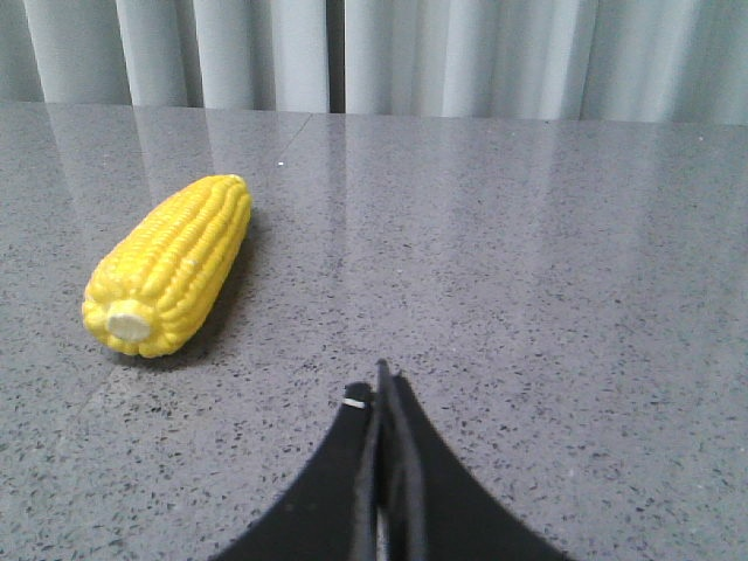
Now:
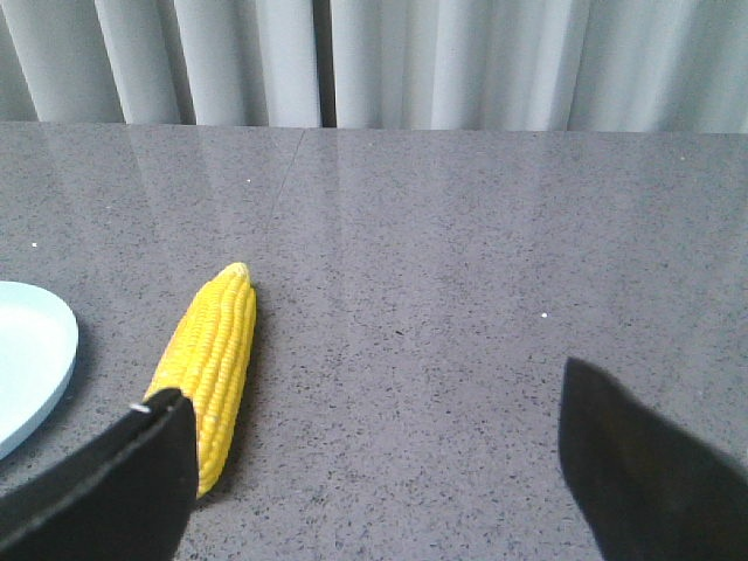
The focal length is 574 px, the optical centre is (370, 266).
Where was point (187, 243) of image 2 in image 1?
[183, 180]
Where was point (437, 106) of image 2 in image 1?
[447, 93]
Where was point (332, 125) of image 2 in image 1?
[341, 111]
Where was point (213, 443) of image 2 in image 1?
[190, 285]
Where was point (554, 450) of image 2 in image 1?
[586, 335]
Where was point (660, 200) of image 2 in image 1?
[682, 164]
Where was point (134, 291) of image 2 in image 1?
[122, 210]
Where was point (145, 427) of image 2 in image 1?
on the gripper
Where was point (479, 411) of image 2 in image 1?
[497, 304]
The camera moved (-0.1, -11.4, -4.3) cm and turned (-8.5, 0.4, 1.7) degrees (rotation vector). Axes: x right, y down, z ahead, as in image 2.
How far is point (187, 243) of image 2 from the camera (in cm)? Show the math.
In image 1: (183, 180)
Lens distortion: small
Without the rotation = (183, 180) rotated by (8.5, -0.4, -1.7) degrees = (168, 96)
Parallax in y = 96 - 243 = -147 px
Pixels from centre = 96 - 266 = -170 px
Depth = (focal length × move down - pixels from centre × move ahead) / parallax = (574 × (-11.4) - (-170) × (-4.3)) / (-147) = (-6543.6 - 731) / (-147) = -7274.6 / (-147) = 49.5 cm
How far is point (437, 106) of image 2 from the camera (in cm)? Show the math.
In image 1: (447, 93)
Lens distortion: small
Without the rotation = (447, 93) rotated by (8.5, -0.4, -1.7) degrees = (441, -7)
Parallax in y = -7 - 106 = -113 px
Pixels from centre = -7 - 266 = -273 px
Depth = (focal length × move down - pixels from centre × move ahead) / parallax = (574 × (-11.4) - (-273) × (-4.3)) / (-113) = (-6543.6 - 1173.9) / (-113) = -7717.5 / (-113) = 68.3 cm
